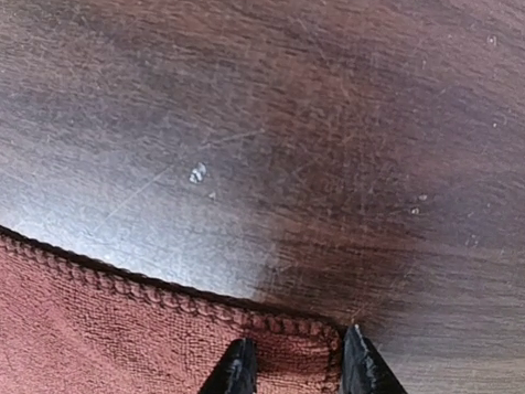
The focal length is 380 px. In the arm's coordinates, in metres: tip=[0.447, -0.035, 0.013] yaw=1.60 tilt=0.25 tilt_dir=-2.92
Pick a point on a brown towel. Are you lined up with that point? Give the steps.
Brown towel: pixel (52, 334)
Going straight down, the gripper lands at: (300, 356)
Offset right in the image ~ -0.082 m
Offset up in the image ~ -0.004 m
Image right, in the arm's axes = (cos(yaw), sin(yaw)) = (cos(1.60), sin(1.60)) = (-0.029, 1.000)
Image up, in the arm's axes = (-sin(yaw), cos(yaw)) = (-1.000, -0.029)
Move = offset right * image right + offset up * image up = -0.082 * (-0.029, 1.000) + (-0.004) * (-1.000, -0.029) = (0.006, -0.082) m
Target = tip + move = (0.447, -0.035) + (0.006, -0.082) = (0.453, -0.117) m
Distance to move = sqrt(0.006**2 + (-0.082)**2) = 0.082 m
Lined up (within 0.02 m)? 0.082 >= 0.02, so no
